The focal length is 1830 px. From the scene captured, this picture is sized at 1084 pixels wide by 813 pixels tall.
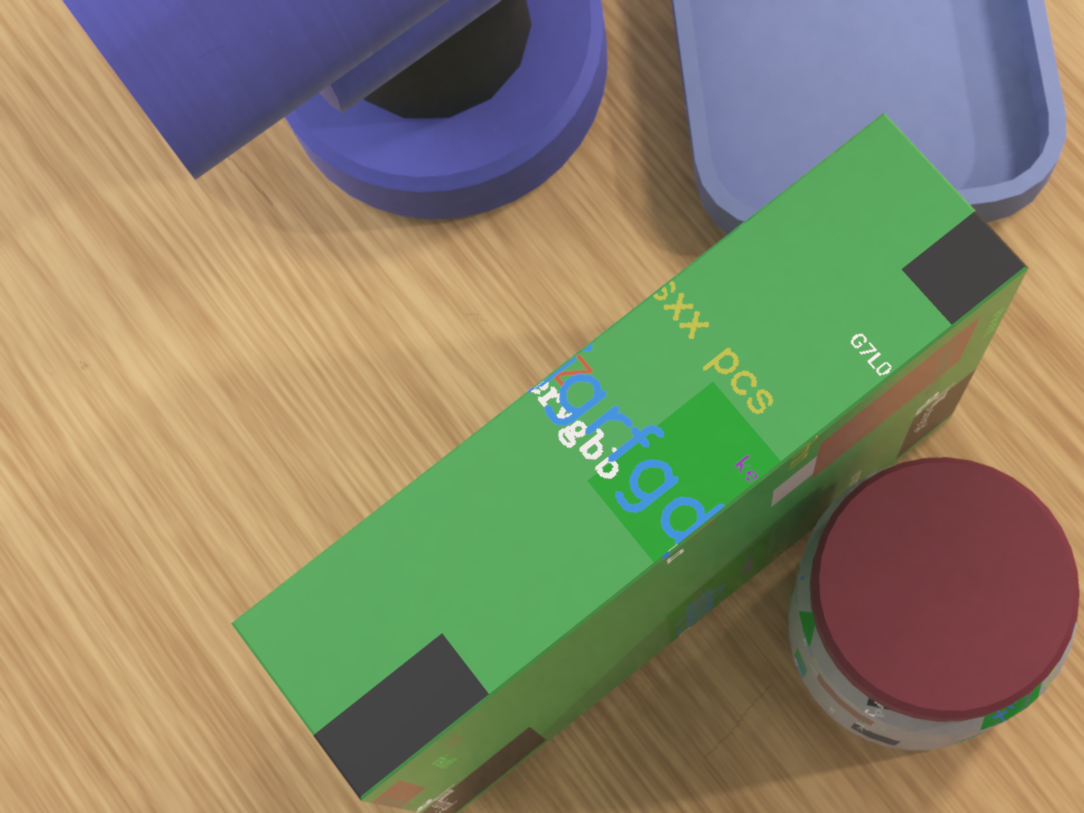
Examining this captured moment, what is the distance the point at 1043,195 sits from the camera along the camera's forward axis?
0.64 m

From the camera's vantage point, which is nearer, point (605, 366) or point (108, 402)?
point (605, 366)

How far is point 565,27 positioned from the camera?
0.63 metres

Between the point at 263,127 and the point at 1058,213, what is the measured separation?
29.2 centimetres

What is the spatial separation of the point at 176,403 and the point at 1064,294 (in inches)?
12.28

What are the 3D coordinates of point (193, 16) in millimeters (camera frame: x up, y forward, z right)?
(96, 449, -86)

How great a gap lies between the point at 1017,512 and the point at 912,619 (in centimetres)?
4.3

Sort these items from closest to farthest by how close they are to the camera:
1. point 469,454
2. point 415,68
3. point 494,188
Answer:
point 469,454 < point 415,68 < point 494,188

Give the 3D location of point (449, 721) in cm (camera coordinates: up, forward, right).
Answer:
(-7.7, 45.0, -2.3)

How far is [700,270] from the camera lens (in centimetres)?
47.2

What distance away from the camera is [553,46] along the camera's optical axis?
0.63 metres

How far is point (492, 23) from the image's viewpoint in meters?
0.59

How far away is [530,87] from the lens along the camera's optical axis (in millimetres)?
627

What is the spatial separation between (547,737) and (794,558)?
0.335 ft

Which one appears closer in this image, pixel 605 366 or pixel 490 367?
pixel 605 366

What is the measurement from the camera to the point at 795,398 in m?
0.46

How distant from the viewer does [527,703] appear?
1.644 feet
